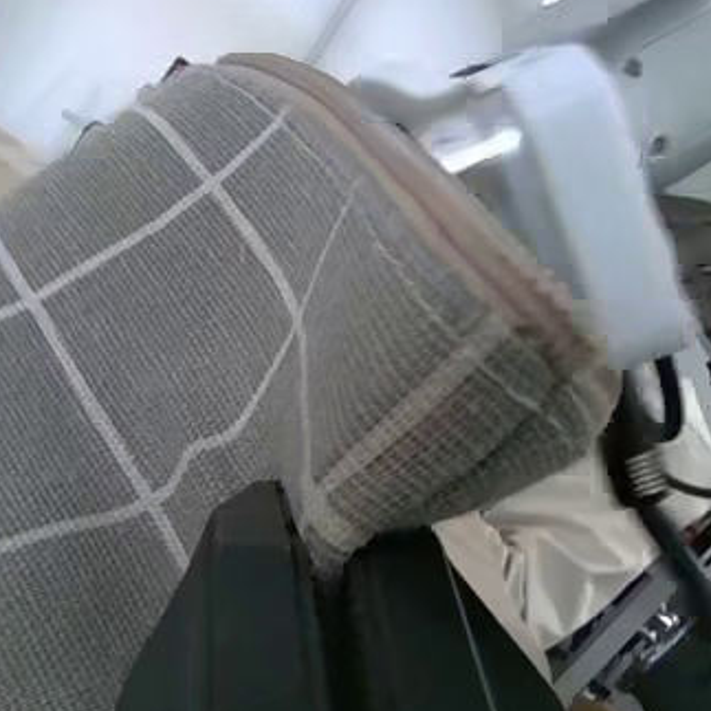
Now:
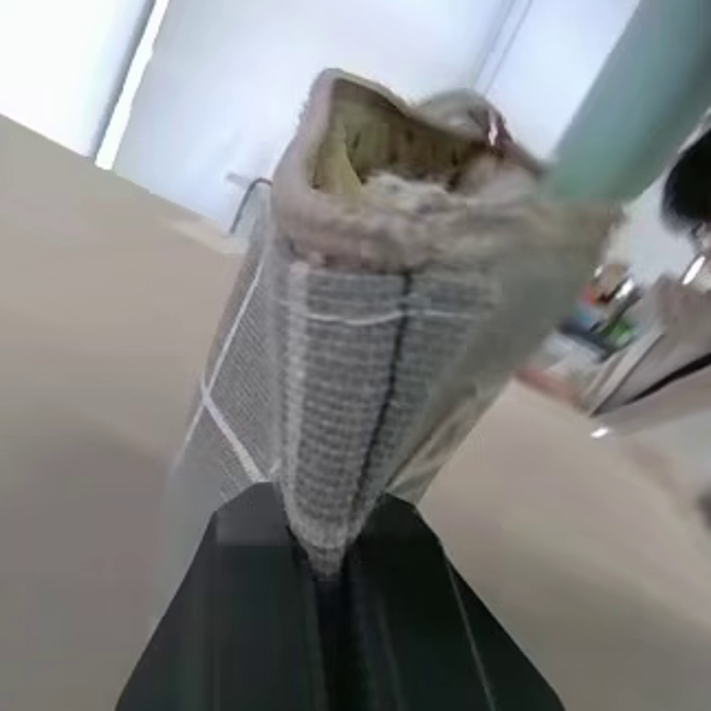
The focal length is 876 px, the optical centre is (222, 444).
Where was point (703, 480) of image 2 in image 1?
hidden
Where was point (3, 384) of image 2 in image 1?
out of view
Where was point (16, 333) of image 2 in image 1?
out of view
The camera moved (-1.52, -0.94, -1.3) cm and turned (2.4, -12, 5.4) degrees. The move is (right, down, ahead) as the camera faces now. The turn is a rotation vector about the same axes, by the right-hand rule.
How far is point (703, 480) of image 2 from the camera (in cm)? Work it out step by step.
Match in image 1: hidden, so can't triangulate
Estimated depth ≈ 87.1 cm
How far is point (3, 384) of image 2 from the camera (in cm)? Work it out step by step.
Match in image 1: out of view, so can't triangulate
Estimated depth ≈ 28.4 cm
